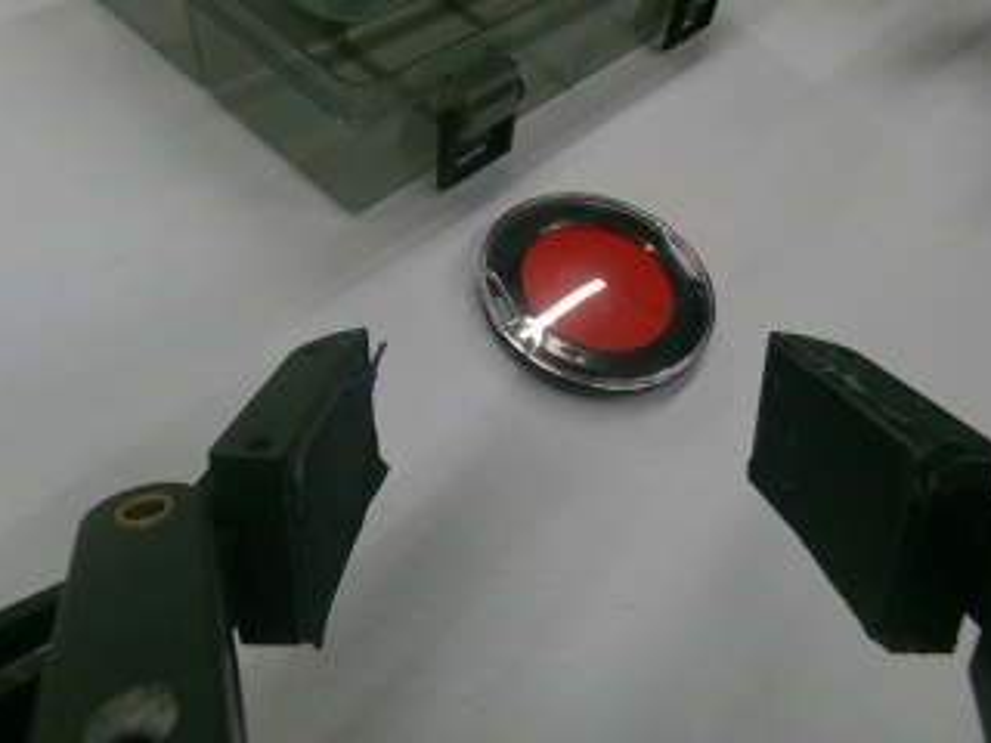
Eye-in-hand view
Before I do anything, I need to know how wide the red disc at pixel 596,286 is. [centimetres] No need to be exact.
4 cm
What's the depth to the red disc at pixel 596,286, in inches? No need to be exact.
7 in
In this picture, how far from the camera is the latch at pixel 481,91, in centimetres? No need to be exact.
17 cm
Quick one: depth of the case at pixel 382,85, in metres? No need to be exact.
0.15 m
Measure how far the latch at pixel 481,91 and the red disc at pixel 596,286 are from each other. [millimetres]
57 mm
